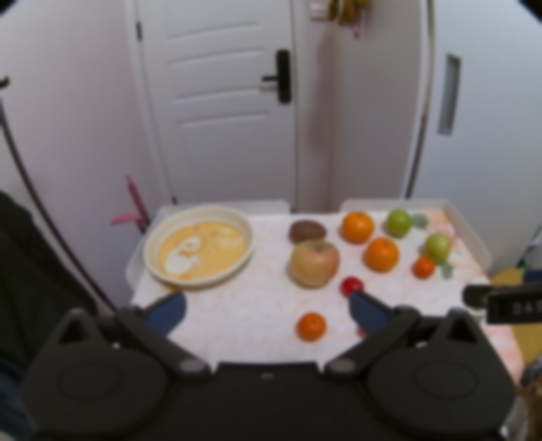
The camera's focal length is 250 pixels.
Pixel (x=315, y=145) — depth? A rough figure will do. 127 cm, roughly.
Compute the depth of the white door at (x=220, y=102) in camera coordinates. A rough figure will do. Approximately 112 cm.
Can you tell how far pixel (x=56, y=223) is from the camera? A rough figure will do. I'd say 60 cm.
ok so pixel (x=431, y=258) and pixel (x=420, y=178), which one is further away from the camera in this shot Probably pixel (x=420, y=178).
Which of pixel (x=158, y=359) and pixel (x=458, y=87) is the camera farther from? Pixel (x=458, y=87) is farther.
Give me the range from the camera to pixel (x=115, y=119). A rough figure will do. Maybe 90 cm.
